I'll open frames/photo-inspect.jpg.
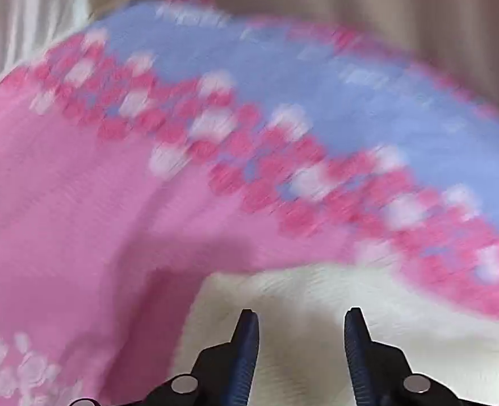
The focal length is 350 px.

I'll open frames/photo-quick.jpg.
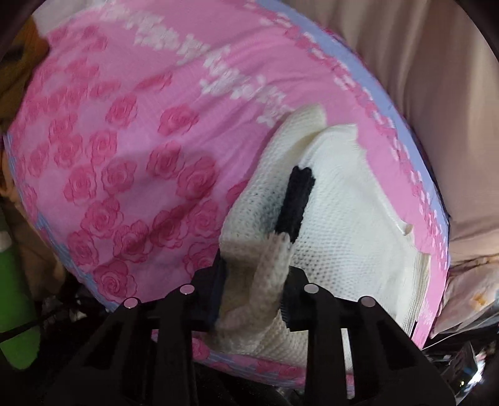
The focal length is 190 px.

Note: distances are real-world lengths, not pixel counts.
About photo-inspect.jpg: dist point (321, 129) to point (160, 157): 148 millimeters
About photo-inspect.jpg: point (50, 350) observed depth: 189 millimeters
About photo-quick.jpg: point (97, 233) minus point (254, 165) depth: -66 millimeters
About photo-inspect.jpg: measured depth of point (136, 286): 219 millimeters
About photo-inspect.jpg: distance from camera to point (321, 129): 317 millimeters
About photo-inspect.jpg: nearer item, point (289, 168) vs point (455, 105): point (289, 168)
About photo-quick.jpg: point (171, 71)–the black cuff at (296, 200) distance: 186 millimeters
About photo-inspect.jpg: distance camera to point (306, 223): 262 millimeters
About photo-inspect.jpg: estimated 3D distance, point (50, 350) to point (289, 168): 230 millimeters
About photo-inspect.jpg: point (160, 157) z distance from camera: 280 millimeters
